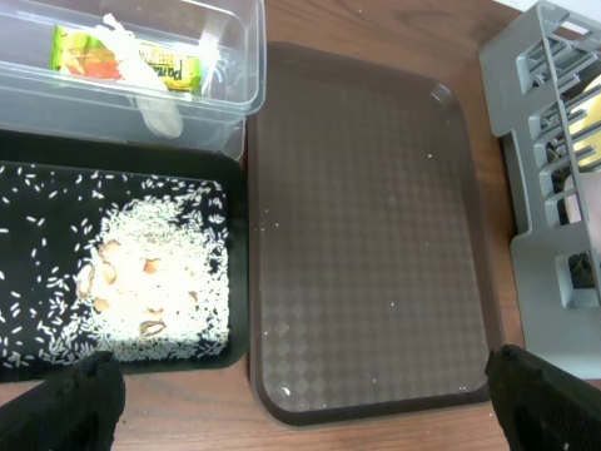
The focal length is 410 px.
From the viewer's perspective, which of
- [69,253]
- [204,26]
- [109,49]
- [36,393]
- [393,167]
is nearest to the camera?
[36,393]

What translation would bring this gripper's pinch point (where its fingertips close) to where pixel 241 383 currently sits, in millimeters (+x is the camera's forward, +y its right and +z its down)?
(265, -52, 107)

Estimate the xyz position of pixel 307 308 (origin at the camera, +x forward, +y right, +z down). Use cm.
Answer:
(40.0, 0.7, 8.2)

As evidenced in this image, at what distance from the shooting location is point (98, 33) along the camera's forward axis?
0.368m

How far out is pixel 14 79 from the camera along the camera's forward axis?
0.279m

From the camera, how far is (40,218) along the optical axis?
335 millimetres

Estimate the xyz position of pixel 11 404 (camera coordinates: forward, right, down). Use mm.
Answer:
(67, -48, 30)

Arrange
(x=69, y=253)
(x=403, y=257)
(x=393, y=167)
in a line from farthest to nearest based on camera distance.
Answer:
(x=393, y=167), (x=403, y=257), (x=69, y=253)

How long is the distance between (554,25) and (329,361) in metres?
0.559

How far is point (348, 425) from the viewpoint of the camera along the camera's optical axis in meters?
0.383

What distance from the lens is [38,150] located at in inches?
13.20

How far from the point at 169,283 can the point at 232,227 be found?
0.254 feet

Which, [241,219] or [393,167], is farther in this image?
[393,167]

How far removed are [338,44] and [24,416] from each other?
1.748 ft

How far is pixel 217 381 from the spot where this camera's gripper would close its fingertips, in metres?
0.287

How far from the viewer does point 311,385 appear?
379 mm

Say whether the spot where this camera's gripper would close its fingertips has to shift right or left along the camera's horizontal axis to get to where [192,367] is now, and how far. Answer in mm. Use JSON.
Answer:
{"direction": "left", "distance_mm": 90}

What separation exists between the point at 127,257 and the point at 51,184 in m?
0.089

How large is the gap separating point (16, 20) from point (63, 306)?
27.0 centimetres

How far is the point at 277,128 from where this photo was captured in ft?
1.460

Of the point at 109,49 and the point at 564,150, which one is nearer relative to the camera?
the point at 109,49

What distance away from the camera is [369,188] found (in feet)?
1.537

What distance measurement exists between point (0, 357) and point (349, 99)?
42.5cm

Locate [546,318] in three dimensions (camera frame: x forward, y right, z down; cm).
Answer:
(47.2, 28.9, 11.0)

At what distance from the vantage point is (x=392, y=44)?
55.7cm

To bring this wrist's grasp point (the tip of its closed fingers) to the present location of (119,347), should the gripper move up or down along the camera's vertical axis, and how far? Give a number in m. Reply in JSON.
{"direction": "down", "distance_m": 0.066}

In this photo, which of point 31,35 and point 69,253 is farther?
point 31,35
